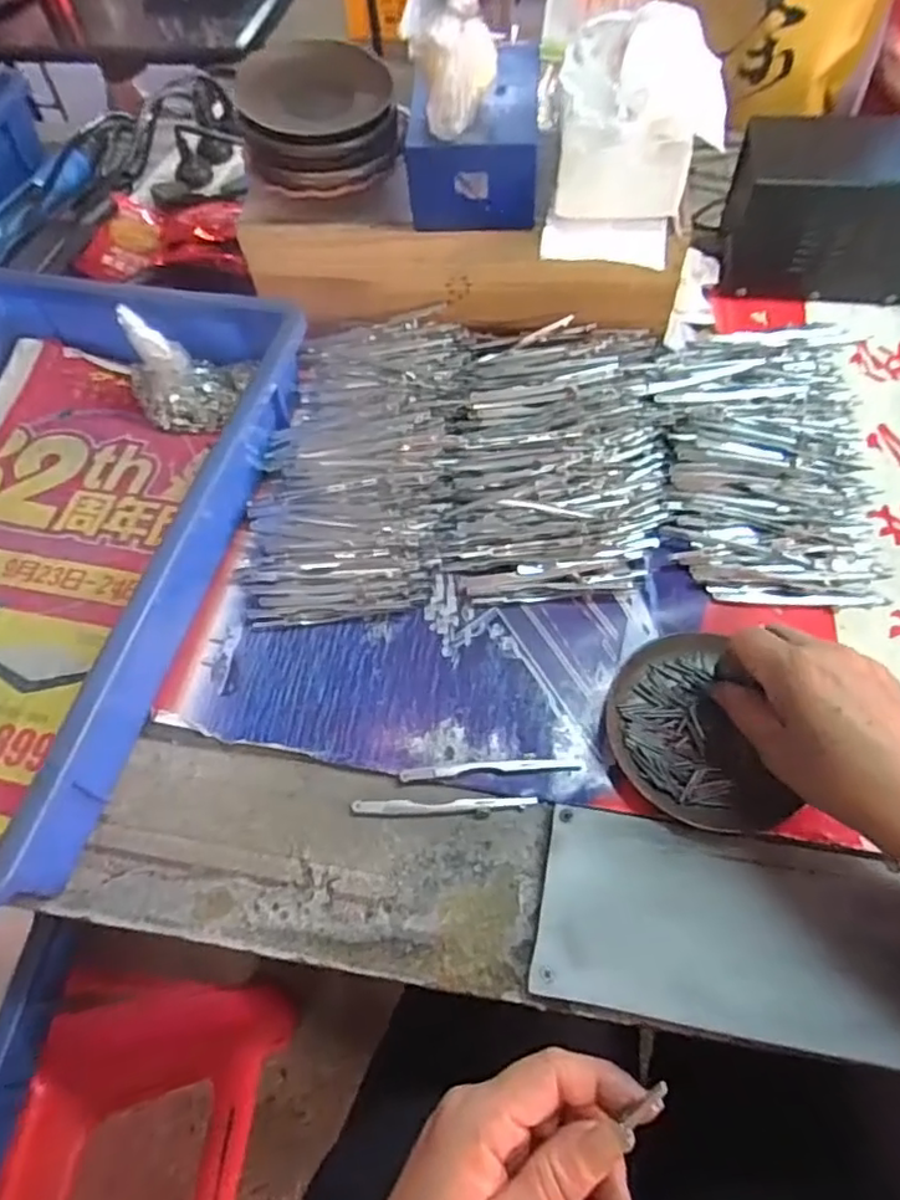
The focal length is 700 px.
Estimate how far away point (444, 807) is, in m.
0.39
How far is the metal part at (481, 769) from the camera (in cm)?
40.6
